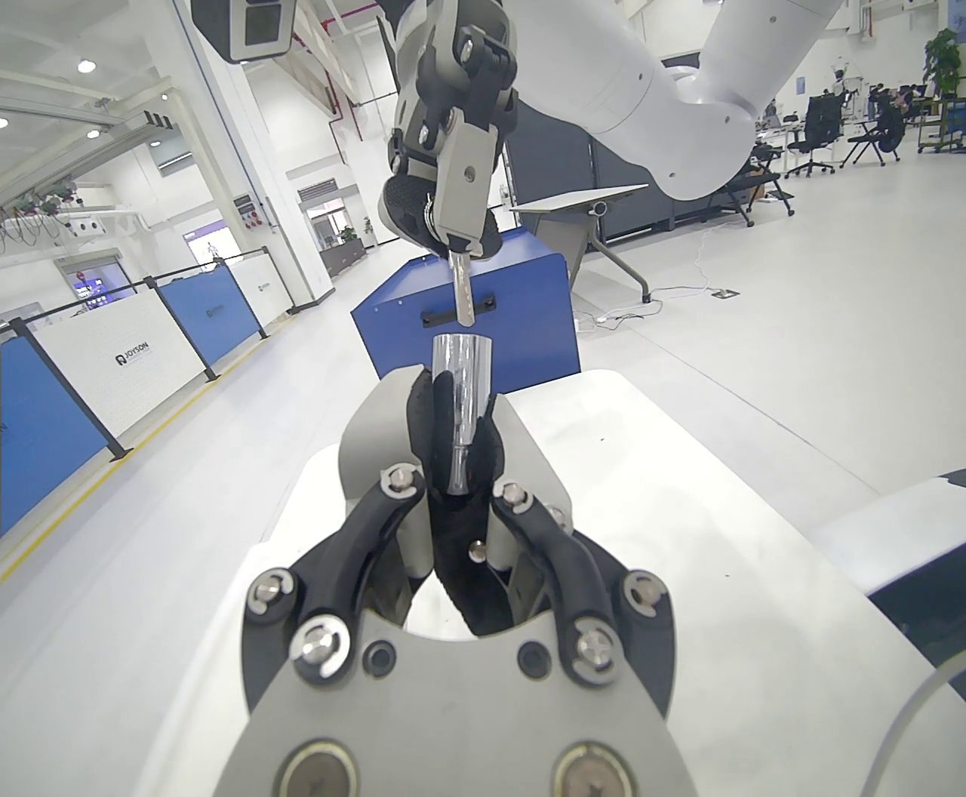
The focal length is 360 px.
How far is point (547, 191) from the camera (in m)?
3.740
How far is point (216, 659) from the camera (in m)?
0.327
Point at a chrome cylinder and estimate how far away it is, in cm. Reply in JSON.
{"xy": [464, 358], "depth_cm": 11.7}
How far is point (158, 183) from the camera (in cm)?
476.2
